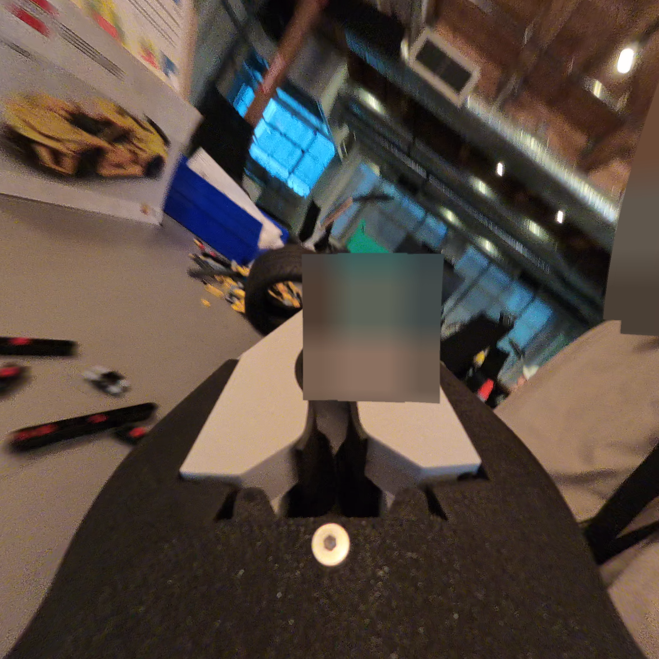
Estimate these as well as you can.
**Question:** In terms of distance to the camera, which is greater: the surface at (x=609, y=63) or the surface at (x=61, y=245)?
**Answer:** The surface at (x=609, y=63) is the farther one.

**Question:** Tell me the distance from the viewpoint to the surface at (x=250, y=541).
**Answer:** I'd estimate 5 cm.

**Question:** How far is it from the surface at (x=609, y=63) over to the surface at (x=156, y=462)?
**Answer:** It's about 440 cm.

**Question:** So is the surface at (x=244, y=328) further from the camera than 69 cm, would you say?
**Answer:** no

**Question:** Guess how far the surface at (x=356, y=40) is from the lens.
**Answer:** It's 341 cm away.

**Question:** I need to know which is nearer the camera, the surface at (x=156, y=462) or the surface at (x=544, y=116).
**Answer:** The surface at (x=156, y=462) is closer to the camera.

